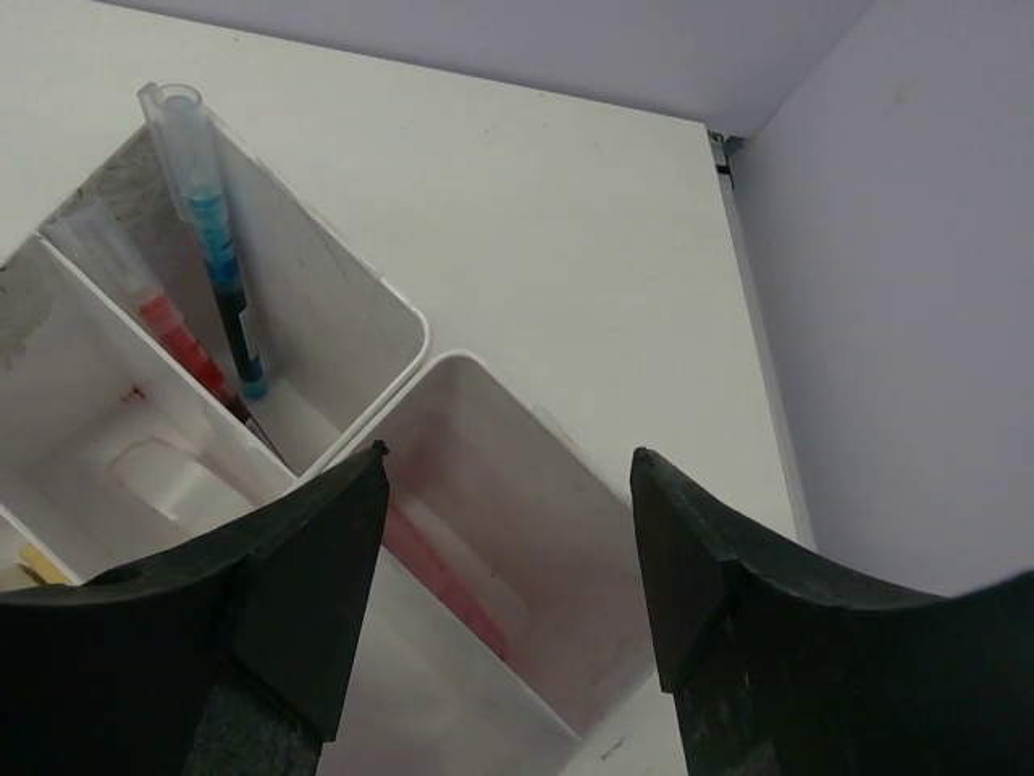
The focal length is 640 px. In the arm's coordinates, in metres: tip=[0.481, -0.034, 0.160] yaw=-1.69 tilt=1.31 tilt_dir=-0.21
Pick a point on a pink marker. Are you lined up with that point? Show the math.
Pink marker: pixel (445, 569)
Spot straight below the gripper: (420, 554)
Offset right in the image ≈ 0.011 m
Offset up in the image ≈ -0.006 m
Image right, in the arm's axes = (cos(yaw), sin(yaw)) = (cos(-1.69), sin(-1.69)) = (-0.119, -0.993)
Image up, in the arm's axes = (-sin(yaw), cos(yaw)) = (0.993, -0.119)
Move = offset right × image right + offset up × image up = 0.011 × (-0.119, -0.993) + (-0.006) × (0.993, -0.119) = (-0.007, -0.010) m
Target = tip + move = (0.481, -0.034) + (-0.007, -0.010) = (0.474, -0.044) m
Distance to move = √((-0.007)² + (-0.010)²) = 0.012 m
Lined up (within 0.02 m)? 0.012 < 0.02, so yes
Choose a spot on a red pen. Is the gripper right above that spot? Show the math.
Red pen: pixel (172, 333)
Spot straight below the gripper: (420, 554)
Offset right in the image ≈ -0.089 m
Offset up in the image ≈ 0.045 m
Image right, in the arm's axes = (cos(yaw), sin(yaw)) = (cos(-1.69), sin(-1.69)) = (-0.119, -0.993)
Image up, in the arm's axes = (-sin(yaw), cos(yaw)) = (0.993, -0.119)
Move = offset right × image right + offset up × image up = -0.089 × (-0.119, -0.993) + 0.045 × (0.993, -0.119) = (0.055, 0.083) m
Target = tip + move = (0.481, -0.034) + (0.055, 0.083) = (0.536, 0.049) m
Distance to move = √(0.055² + 0.083²) = 0.100 m
Lined up (within 0.02 m)? 0.100 ≥ 0.02, so no
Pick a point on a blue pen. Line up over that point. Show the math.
Blue pen: pixel (222, 257)
Spot straight below the gripper: (420, 554)
Offset right in the image ≈ -0.081 m
Offset up in the image ≈ 0.073 m
Image right, in the arm's axes = (cos(yaw), sin(yaw)) = (cos(-1.69), sin(-1.69)) = (-0.119, -0.993)
Image up, in the arm's axes = (-sin(yaw), cos(yaw)) = (0.993, -0.119)
Move = offset right × image right + offset up × image up = -0.081 × (-0.119, -0.993) + 0.073 × (0.993, -0.119) = (0.082, 0.072) m
Target = tip + move = (0.481, -0.034) + (0.082, 0.072) = (0.563, 0.038) m
Distance to move = √(0.082² + 0.072²) = 0.109 m
Lined up to begin with (within 0.02 m)? 0.109 ≥ 0.02, so no
